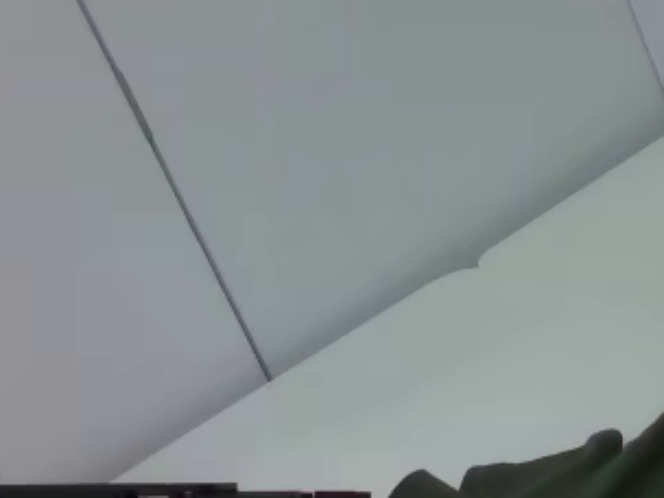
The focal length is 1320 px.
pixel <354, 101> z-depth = 36.0 inches
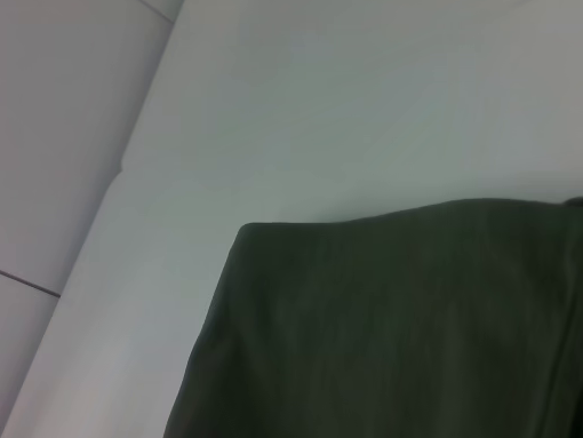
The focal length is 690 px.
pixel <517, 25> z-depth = 14.8 inches
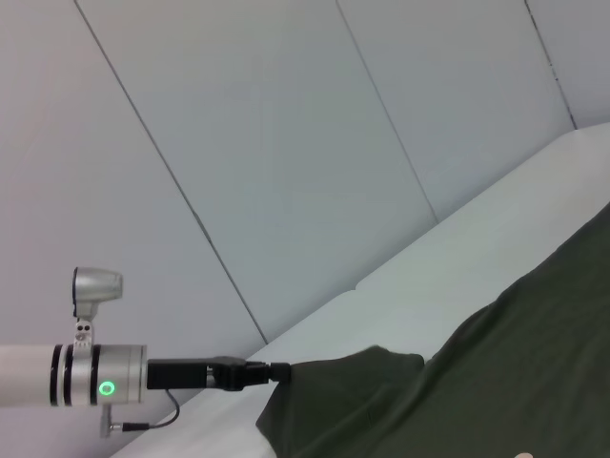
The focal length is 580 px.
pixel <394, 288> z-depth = 32.7 inches
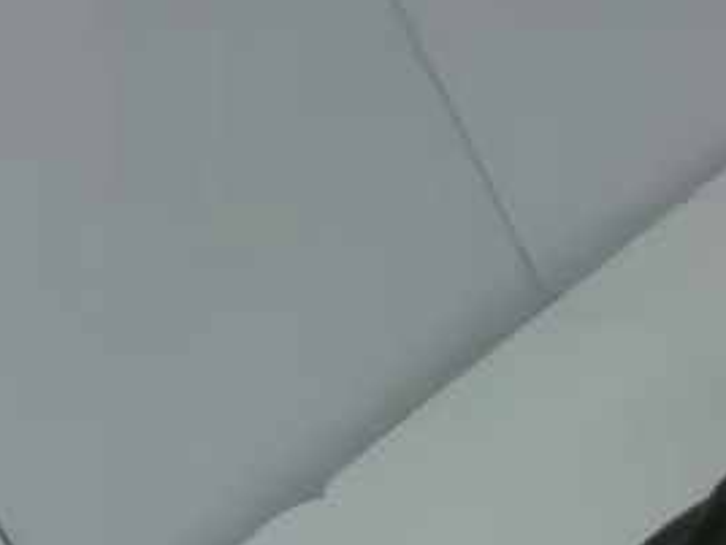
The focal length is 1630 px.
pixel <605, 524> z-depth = 27.4 inches
